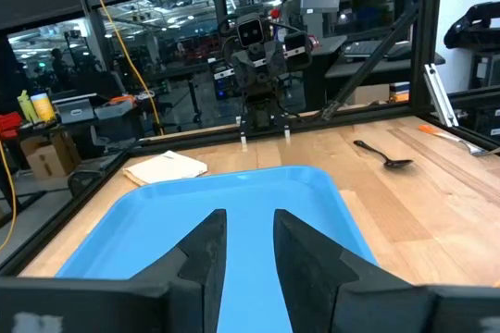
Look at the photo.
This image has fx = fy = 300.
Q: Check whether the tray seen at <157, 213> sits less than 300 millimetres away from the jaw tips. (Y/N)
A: N
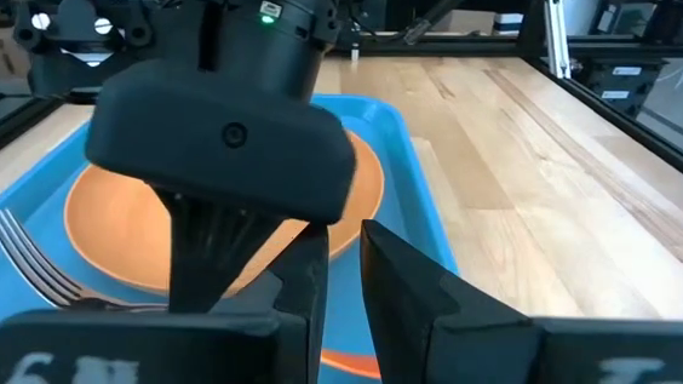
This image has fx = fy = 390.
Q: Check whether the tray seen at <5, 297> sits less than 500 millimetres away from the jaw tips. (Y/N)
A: Y
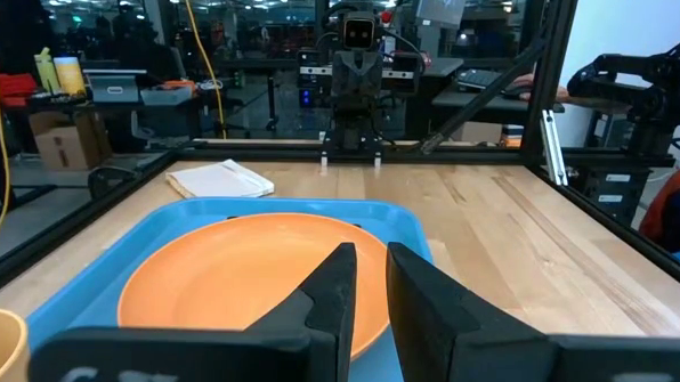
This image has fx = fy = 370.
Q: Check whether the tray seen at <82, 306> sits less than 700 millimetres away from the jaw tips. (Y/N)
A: Y
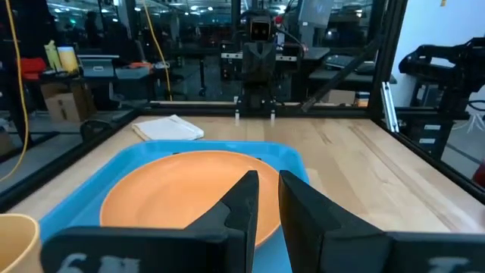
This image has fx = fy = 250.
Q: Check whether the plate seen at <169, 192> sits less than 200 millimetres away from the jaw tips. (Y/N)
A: N
